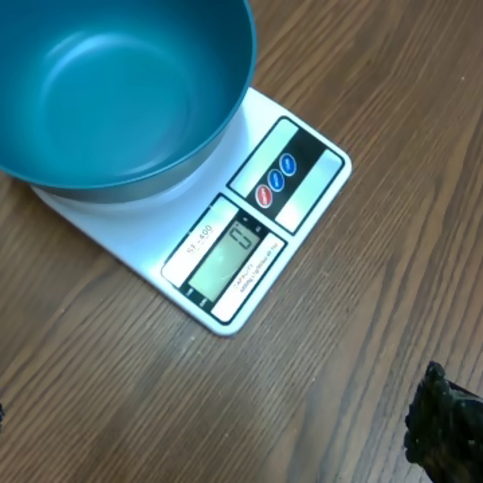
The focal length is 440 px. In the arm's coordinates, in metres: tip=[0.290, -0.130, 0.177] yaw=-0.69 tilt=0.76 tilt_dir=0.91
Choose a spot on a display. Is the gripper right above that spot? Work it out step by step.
Display: pixel (239, 242)
Where the gripper would land: (215, 385)
Error right in the picture: about 0.015 m
Error up in the picture: about 0.089 m
Picture right, in the arm's axes = (cos(yaw), sin(yaw)) = (cos(-0.69), sin(-0.69)) = (0.771, -0.637)
Picture up, in the arm's axes = (-sin(yaw), cos(yaw)) = (0.637, 0.771)
Move = error right * picture right + error up * picture up = 0.015 * (0.771, -0.637) + 0.089 * (0.637, 0.771) = (0.068, 0.059) m
New position = tip + move = (0.290, -0.130) + (0.068, 0.059) = (0.358, -0.071) m
Distance to move = sqrt(0.068^2 + 0.059^2) = 0.090 m
Lined up (within 0.02 m)? 0.090 >= 0.02, so no
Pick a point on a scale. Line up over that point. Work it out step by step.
Scale: pixel (208, 236)
Where the gripper would land: (215, 385)
Error right in the picture: about -0.005 m
Error up in the picture: about 0.092 m
Picture right, in the arm's axes = (cos(yaw), sin(yaw)) = (cos(-0.69), sin(-0.69)) = (0.771, -0.637)
Picture up, in the arm's axes = (-sin(yaw), cos(yaw)) = (0.637, 0.771)
Move = error right * picture right + error up * picture up = -0.005 * (0.771, -0.637) + 0.092 * (0.637, 0.771) = (0.055, 0.074) m
New position = tip + move = (0.290, -0.130) + (0.055, 0.074) = (0.345, -0.056) m
Distance to move = sqrt(0.055^2 + 0.074^2) = 0.092 m
Lined up to begin with (within 0.02 m)? 0.092 >= 0.02, so no
